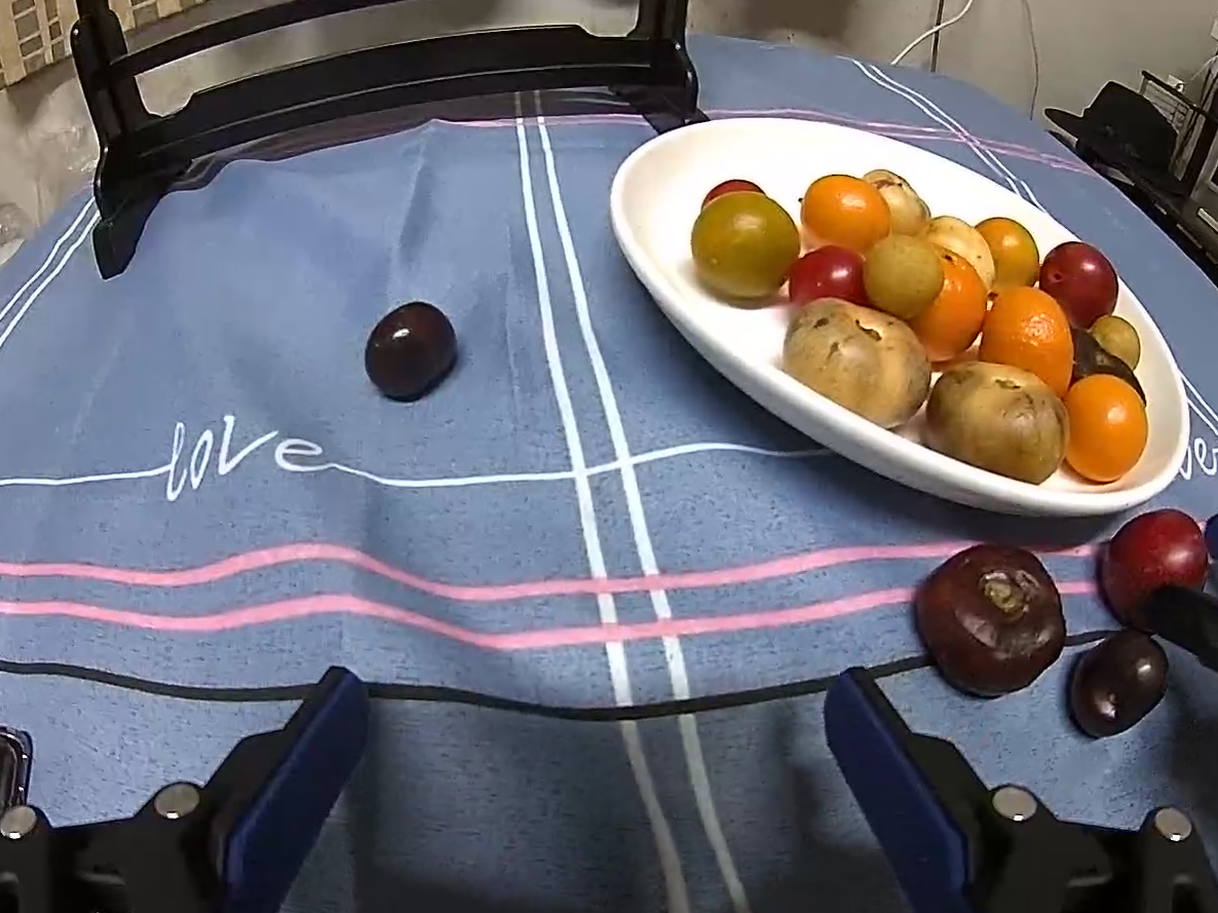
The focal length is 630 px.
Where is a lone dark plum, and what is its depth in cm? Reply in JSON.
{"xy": [410, 350], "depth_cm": 18.4}
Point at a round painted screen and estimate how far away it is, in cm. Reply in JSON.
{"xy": [389, 64], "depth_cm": 29.2}
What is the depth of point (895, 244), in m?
0.165
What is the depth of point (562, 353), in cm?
20.0
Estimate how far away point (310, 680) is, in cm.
12.9
